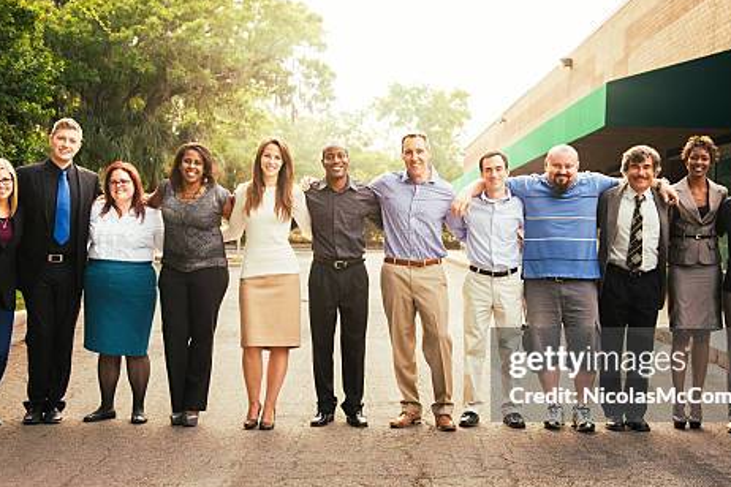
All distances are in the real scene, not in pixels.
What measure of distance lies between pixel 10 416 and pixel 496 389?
358 centimetres

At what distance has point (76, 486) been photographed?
5.71 metres

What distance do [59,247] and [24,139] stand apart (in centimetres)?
1412

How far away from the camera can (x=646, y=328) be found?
7249mm

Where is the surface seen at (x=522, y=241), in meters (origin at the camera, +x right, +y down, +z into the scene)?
(1.09, -0.02, 7.36)

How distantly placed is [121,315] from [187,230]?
76 centimetres

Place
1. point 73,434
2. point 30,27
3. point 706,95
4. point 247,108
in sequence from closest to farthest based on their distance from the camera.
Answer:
point 73,434, point 706,95, point 30,27, point 247,108

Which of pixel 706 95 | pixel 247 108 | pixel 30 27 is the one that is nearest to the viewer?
pixel 706 95

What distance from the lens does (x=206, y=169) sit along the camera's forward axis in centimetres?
751

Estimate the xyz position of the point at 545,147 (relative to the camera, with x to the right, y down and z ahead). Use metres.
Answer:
(3.78, -2.01, 22.35)

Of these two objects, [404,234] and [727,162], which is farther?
[727,162]

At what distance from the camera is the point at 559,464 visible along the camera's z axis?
6171mm

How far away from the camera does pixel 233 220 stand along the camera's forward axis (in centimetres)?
748

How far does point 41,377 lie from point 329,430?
2060mm

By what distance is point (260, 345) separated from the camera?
24.3 feet

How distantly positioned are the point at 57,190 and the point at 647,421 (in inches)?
176

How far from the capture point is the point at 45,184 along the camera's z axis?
24.9 ft

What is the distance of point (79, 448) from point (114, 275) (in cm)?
131

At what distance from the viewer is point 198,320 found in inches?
293

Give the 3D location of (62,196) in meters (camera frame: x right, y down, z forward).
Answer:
(-2.12, -0.33, 7.56)

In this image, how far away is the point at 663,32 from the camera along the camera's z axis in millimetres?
21881

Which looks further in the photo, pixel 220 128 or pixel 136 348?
pixel 220 128

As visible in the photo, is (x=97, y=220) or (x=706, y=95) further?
(x=706, y=95)
